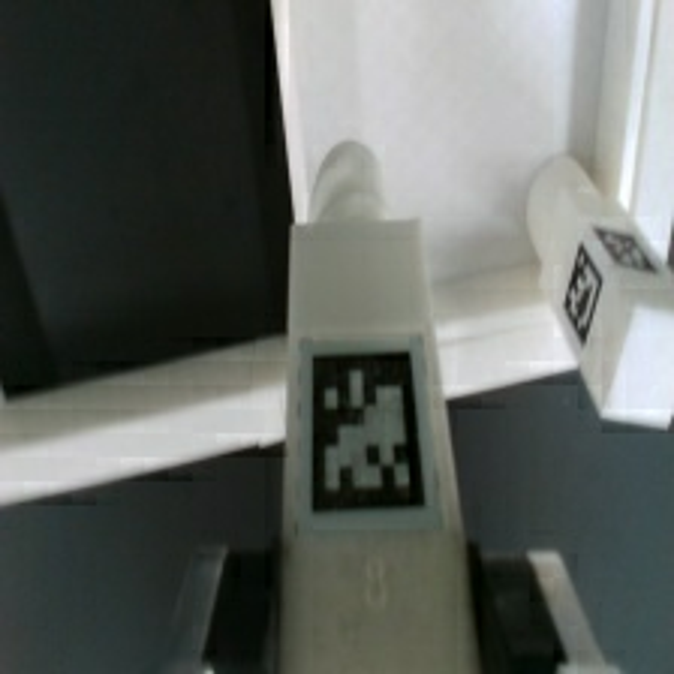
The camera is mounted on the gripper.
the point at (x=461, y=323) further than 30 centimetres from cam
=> no
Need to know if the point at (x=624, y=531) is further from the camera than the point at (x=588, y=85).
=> yes
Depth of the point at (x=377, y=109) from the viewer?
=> Depth: 23.9 centimetres.
